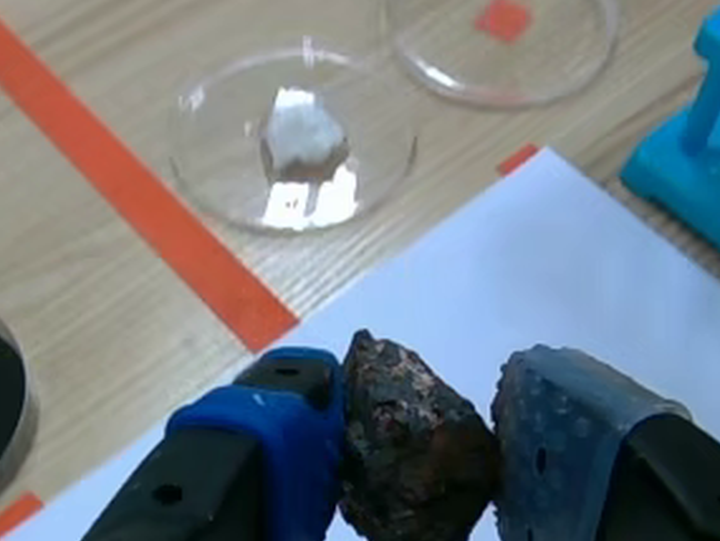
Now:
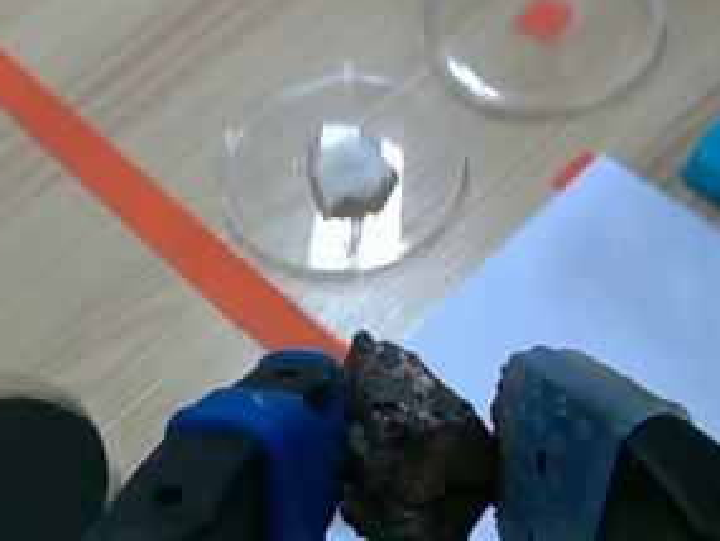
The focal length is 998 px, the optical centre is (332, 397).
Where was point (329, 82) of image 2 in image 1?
[290, 55]
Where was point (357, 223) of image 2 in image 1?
[313, 189]
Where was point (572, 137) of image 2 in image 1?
[519, 129]
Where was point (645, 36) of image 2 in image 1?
[597, 46]
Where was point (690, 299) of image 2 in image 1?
[618, 288]
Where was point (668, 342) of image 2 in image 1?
[593, 326]
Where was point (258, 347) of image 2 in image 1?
[192, 292]
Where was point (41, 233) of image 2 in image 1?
out of view
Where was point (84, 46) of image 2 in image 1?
out of view
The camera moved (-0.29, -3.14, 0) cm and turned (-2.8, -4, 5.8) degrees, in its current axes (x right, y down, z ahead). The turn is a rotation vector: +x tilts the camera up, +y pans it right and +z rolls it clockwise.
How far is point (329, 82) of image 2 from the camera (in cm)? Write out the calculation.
Match in image 1: (290, 55)
Lens distortion: small
With the camera's turn undone = (290, 55) rotated by (2.8, 4, -5.8) degrees = (322, 3)
Parallax in y = 3 - 82 = -79 px
Pixels from centre = 3 - 397 = -394 px
Depth = (focal length · move down - pixels from centre · move ahead) / parallax = (998 · (-3.14) - (-394) · 0) / (-79) = (-3133.72 - 0) / (-79) = -3133.72 / (-79) = 39.7 cm
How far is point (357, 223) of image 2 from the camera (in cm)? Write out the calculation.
Match in image 1: (313, 189)
Lens distortion: small
With the camera's turn undone = (313, 189) rotated by (2.8, 4, -5.8) degrees = (359, 137)
Parallax in y = 137 - 223 = -86 px
Pixels from centre = 137 - 397 = -260 px
Depth = (focal length · move down - pixels from centre · move ahead) / parallax = (998 · (-3.14) - (-260) · 0) / (-86) = (-3133.72 - 0) / (-86) = -3133.72 / (-86) = 36.4 cm
